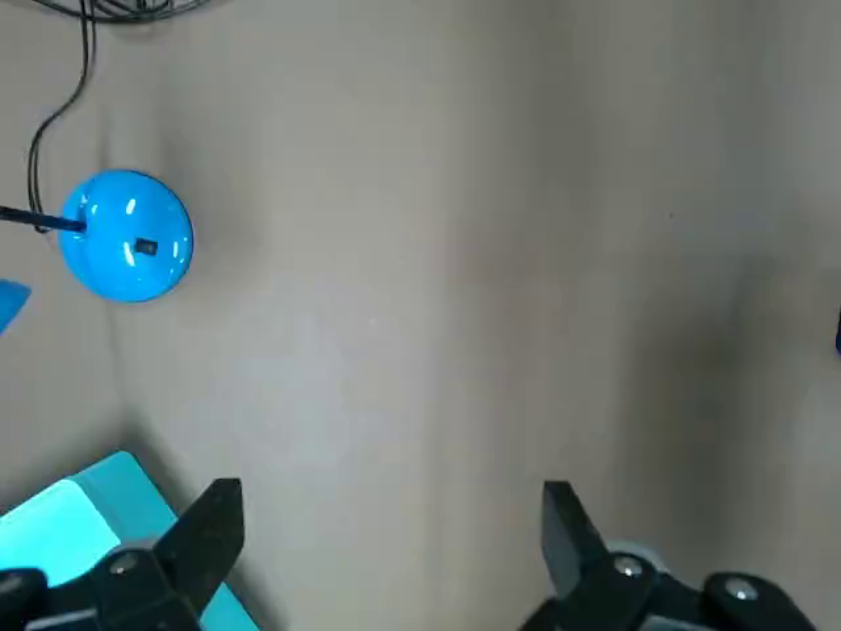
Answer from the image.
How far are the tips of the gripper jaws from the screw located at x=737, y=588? Something like 3.6 inches.
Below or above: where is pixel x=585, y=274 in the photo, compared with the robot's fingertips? In the photo, pixel x=585, y=274 is above the robot's fingertips.
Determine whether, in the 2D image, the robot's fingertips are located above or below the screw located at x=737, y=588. The robot's fingertips appear above the screw located at x=737, y=588 in the 2D image.
